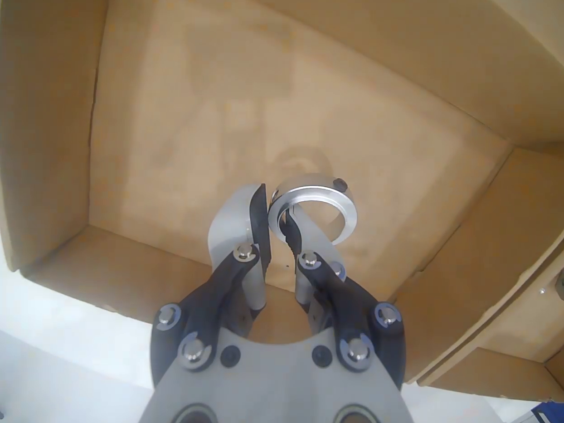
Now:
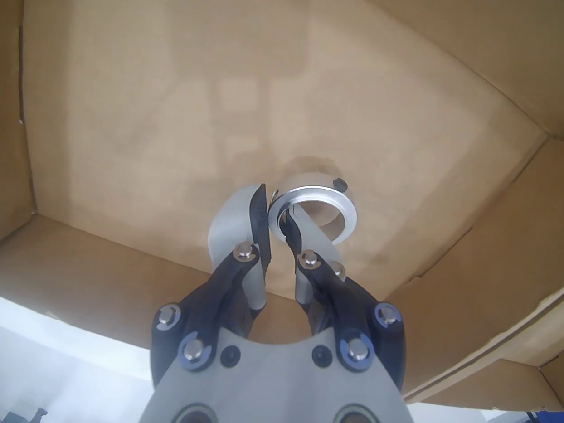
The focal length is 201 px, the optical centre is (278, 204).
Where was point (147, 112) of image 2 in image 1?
[190, 136]
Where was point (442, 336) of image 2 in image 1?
[443, 321]
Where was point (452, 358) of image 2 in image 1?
[452, 338]
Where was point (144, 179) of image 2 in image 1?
[182, 189]
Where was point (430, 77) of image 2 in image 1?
[412, 104]
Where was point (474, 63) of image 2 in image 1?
[445, 93]
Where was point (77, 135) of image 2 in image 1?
[131, 155]
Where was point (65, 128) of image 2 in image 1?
[122, 150]
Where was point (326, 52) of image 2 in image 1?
[331, 88]
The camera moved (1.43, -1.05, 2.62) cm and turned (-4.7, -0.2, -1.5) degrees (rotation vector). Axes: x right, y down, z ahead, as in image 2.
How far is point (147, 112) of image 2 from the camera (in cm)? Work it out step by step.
Match in image 1: (190, 136)
Lens distortion: small
With the camera's turn undone = (190, 136) rotated by (4.7, 0.2, 1.5) degrees = (190, 115)
Disparity in x = 190 − 147 = 43 px
Pixels from centre = 190 − 278 = -88 px
Depth = (focal length × move right − pixels from centre × move ahead) / disparity = (201 × 1.43 − (-88) × 2.62) / 43 = (287.43 − (-230.56)) / 43 = 517.99 / 43 = 12.0 cm
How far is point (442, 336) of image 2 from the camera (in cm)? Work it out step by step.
Match in image 1: (443, 321)
Lens distortion: small
With the camera's turn undone = (443, 321) rotated by (4.7, 0.2, 1.5) degrees = (434, 304)
Disparity in y = 304 − 336 = -32 px
Pixels from centre = 304 − 204 = 100 px
Depth = (focal length × move down − pixels from centre × move ahead) / disparity = (201 × (-1.05) − 100 × 2.62) / (-32) = (-211.05 − 262) / (-32) = -473.05 / (-32) = 14.8 cm
